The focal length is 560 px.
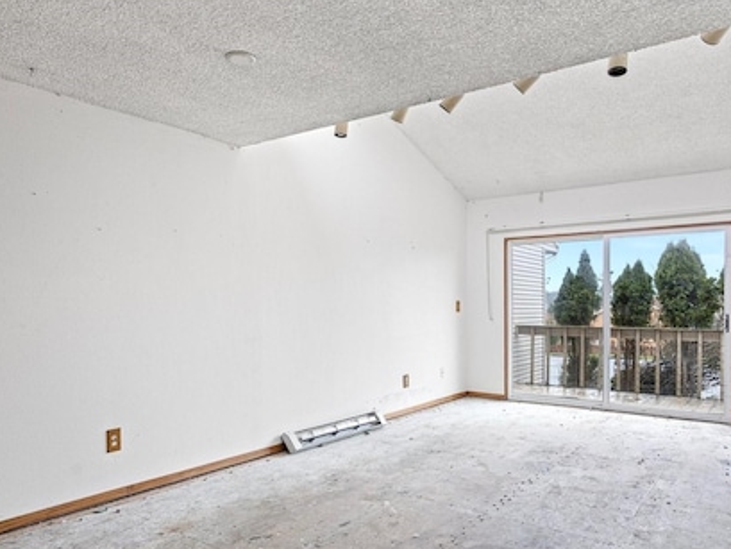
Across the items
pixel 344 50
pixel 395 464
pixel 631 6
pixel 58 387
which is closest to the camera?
pixel 631 6

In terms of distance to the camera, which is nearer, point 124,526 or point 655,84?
point 124,526

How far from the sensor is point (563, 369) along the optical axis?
19.5 ft

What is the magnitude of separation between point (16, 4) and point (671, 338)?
5530 millimetres

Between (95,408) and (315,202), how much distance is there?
2.29 m

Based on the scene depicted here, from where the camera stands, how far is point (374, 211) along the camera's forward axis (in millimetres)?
5196

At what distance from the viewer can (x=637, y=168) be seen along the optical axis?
5.18m

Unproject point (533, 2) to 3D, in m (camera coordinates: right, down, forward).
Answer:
(0.61, -0.98, 2.07)

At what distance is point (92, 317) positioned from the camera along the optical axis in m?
3.12

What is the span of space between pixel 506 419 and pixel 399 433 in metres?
1.14

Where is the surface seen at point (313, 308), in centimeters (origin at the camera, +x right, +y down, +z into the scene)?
(-42, 28, 454)

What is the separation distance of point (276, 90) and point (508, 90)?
7.71 feet

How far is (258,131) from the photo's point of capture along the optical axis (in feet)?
11.9

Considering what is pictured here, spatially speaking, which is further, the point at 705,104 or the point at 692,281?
the point at 692,281

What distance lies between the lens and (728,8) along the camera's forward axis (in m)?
2.09

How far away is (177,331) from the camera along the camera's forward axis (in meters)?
3.54

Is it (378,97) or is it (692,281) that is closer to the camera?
(378,97)

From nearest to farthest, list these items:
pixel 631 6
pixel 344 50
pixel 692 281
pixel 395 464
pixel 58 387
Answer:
pixel 631 6 < pixel 344 50 < pixel 58 387 < pixel 395 464 < pixel 692 281

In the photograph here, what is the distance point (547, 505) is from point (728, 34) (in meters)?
3.07

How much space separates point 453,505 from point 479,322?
3.54m

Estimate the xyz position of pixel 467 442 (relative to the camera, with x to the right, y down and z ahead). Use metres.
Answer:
(0.81, 1.34, 4.34)

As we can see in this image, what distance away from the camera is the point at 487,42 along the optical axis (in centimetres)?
239

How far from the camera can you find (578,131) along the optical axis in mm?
4818
